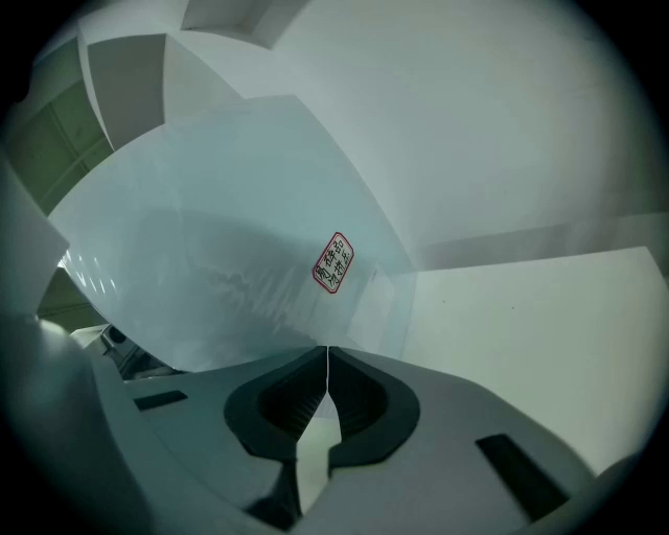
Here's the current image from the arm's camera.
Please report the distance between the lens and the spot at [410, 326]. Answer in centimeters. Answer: 21.7 centimeters
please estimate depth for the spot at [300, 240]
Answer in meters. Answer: 0.119 meters
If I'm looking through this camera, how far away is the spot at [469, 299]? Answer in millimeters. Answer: 182 millimeters
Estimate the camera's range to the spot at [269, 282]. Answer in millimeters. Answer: 104 millimeters
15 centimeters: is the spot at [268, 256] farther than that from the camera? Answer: nope
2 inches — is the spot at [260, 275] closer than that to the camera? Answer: nope
